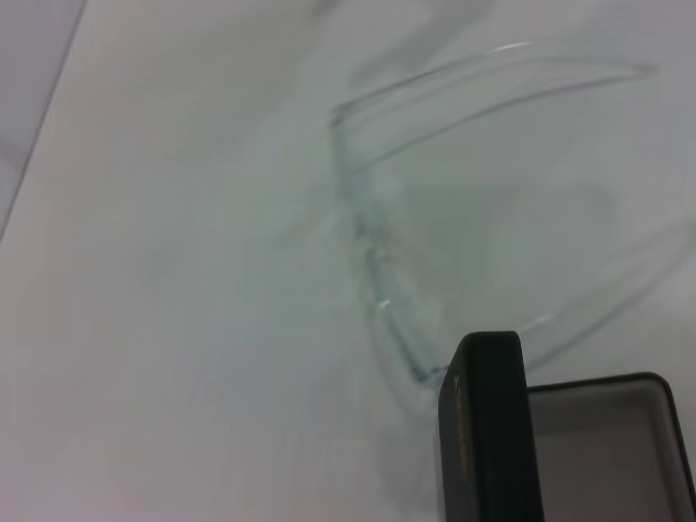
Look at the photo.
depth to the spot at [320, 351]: 14.3 in
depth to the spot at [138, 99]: 18.5 in
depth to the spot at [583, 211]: 13.7 in
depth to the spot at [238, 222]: 15.6 in
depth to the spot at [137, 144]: 17.9 in
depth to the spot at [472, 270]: 14.0 in
